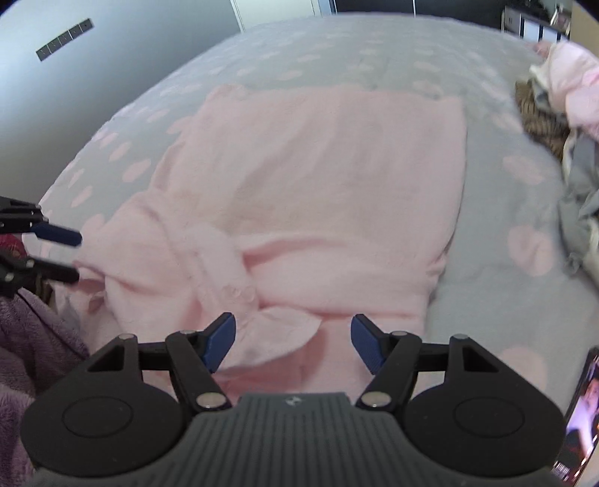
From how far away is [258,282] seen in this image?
228 mm

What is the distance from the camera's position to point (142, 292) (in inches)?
9.16

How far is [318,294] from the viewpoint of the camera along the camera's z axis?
8.27 inches

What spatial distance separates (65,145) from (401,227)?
183.5 cm

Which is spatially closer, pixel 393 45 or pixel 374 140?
pixel 374 140

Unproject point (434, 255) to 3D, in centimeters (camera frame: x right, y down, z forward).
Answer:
(12.6, 0.3, 23.4)

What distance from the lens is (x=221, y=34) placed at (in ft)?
5.987

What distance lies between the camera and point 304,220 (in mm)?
283

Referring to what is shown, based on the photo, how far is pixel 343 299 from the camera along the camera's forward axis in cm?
20.5

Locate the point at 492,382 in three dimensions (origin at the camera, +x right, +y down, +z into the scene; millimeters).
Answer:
(51, 34, 54)

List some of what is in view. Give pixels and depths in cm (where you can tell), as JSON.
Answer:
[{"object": "bed cover", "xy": [487, 299], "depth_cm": 20.8}, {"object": "phone", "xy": [583, 412]}, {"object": "pale pink garment", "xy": [322, 180], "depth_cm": 31.1}]

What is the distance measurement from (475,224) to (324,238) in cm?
16.8

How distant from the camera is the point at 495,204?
261 mm

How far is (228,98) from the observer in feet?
1.668

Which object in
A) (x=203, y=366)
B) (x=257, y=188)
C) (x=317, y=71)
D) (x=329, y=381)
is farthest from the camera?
(x=317, y=71)

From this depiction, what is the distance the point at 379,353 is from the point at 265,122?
40.2 cm

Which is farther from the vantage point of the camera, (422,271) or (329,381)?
(422,271)

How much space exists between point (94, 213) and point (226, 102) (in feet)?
1.124
